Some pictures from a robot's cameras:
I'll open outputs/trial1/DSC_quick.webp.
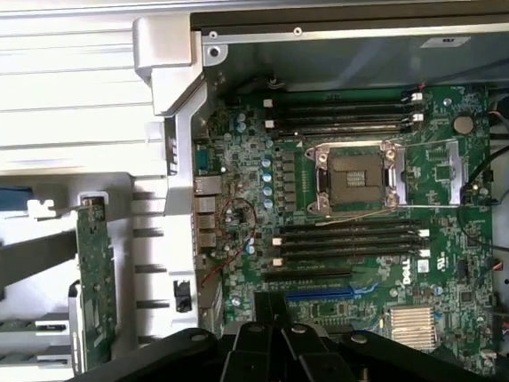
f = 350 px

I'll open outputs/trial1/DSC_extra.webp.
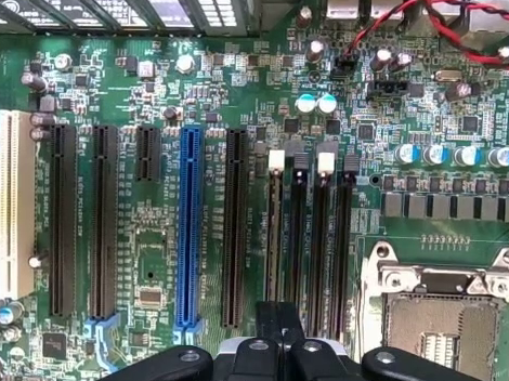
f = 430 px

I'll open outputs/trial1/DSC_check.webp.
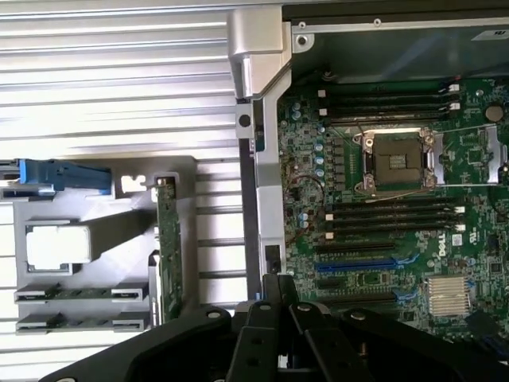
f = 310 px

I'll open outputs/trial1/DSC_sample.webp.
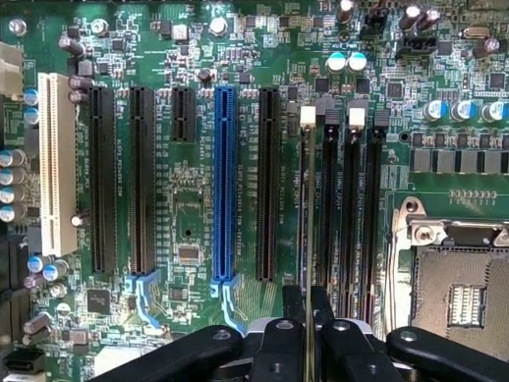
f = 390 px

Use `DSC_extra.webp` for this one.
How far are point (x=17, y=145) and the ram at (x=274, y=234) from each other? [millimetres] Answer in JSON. {"value_mm": 121}
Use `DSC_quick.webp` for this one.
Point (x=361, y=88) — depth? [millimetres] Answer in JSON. {"value_mm": 363}
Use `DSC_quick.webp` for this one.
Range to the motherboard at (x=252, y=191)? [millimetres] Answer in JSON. {"value_mm": 360}
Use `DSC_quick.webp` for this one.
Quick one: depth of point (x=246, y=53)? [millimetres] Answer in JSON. {"value_mm": 237}
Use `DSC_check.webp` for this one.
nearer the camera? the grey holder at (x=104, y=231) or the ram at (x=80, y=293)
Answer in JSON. {"value": "grey holder"}
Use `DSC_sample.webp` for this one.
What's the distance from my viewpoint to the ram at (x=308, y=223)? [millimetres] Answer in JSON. {"value_mm": 180}
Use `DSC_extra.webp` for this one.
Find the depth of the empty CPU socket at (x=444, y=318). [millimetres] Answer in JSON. {"value_mm": 194}
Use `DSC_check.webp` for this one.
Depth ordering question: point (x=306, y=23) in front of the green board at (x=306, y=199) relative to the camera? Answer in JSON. {"value": true}
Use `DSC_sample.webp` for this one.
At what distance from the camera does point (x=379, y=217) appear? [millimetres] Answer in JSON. {"value_mm": 181}
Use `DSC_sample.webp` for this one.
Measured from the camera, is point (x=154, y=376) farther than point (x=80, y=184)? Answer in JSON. {"value": false}
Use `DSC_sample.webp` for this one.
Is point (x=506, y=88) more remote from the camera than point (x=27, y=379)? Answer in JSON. {"value": false}
